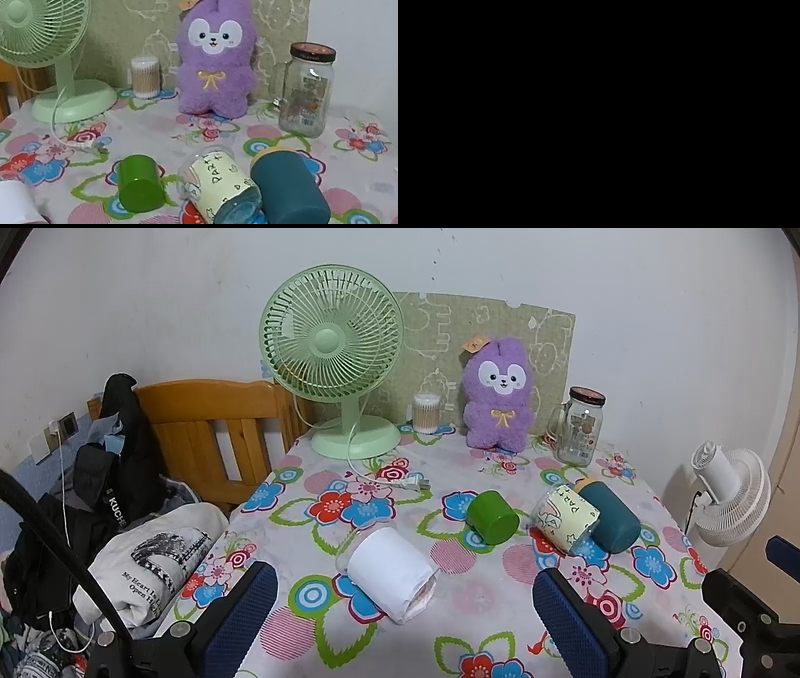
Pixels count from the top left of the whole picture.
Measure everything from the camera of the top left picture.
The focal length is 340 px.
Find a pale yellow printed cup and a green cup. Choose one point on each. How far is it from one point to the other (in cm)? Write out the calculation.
Pale yellow printed cup: at (222, 190), depth ≈ 32.3 cm
Green cup: at (140, 183), depth ≈ 35.1 cm
Offset across the image ≈ 8.6 cm
Depth offset = 35.1 - 32.3 = 2.8 cm
Total distance = √(offset across the image² + depth offset²) = √(8.6² + 2.8²) = 9.0 cm
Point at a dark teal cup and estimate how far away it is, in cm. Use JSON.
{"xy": [289, 197], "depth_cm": 33.1}
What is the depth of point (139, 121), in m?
0.557
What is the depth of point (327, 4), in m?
0.554
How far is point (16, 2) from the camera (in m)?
0.392
